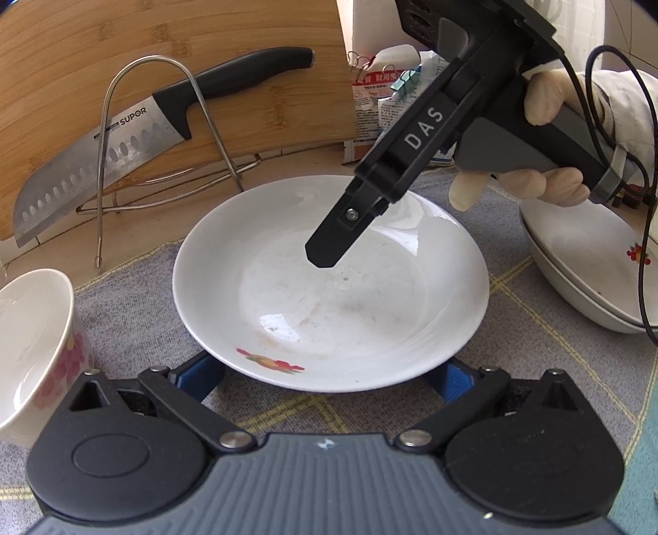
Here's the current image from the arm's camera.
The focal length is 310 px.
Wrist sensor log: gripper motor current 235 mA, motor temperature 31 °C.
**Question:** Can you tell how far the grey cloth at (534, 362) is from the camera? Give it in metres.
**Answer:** 0.145

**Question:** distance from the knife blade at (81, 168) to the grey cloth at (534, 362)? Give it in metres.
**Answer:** 0.340

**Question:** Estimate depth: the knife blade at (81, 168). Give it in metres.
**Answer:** 0.169

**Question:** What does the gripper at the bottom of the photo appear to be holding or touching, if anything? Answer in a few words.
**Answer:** A white dish

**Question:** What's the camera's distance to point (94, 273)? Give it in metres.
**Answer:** 0.199

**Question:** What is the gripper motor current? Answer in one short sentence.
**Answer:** The gripper motor current is 235 mA.

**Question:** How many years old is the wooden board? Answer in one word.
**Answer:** Unknown

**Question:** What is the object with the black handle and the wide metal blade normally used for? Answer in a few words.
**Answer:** Cutting food

